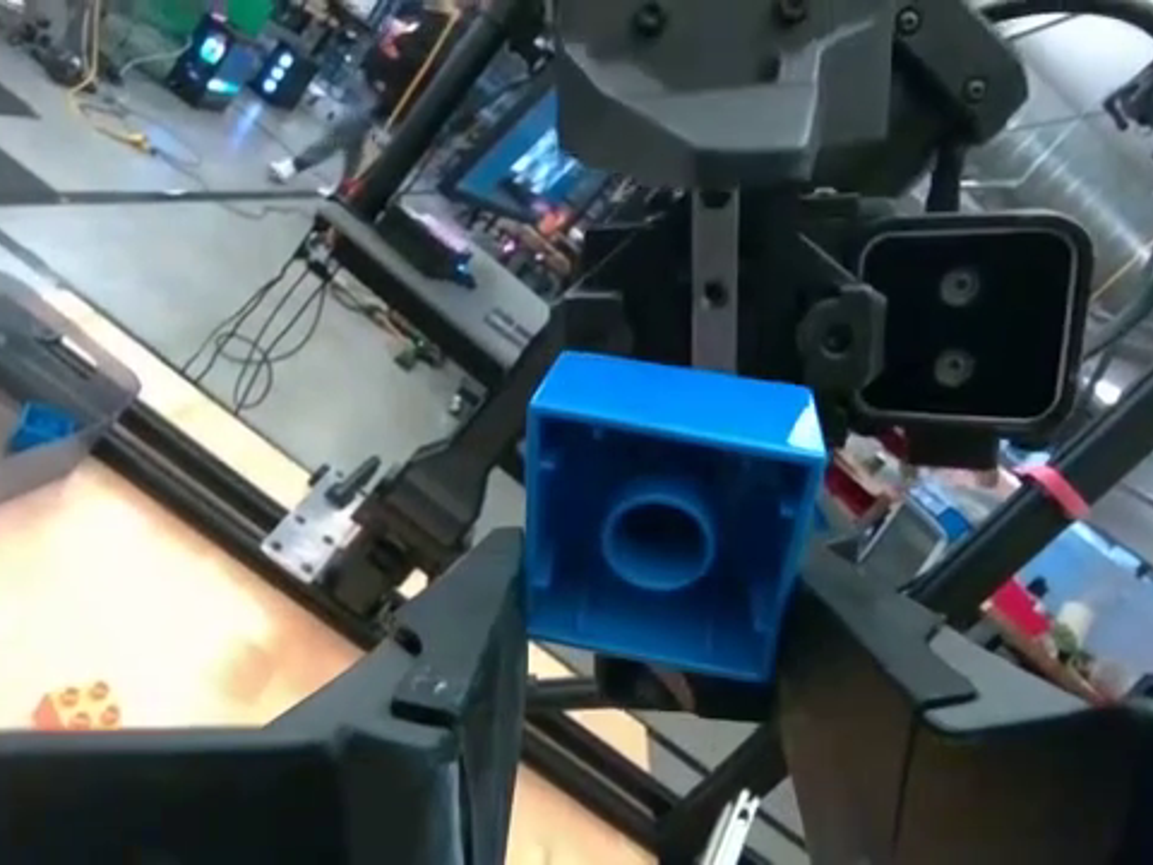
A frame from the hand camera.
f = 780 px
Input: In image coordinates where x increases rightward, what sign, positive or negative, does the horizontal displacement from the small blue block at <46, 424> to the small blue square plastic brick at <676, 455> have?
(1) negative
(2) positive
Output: (2) positive
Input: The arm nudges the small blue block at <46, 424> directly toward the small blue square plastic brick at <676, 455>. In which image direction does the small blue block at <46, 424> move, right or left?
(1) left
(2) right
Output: (2) right
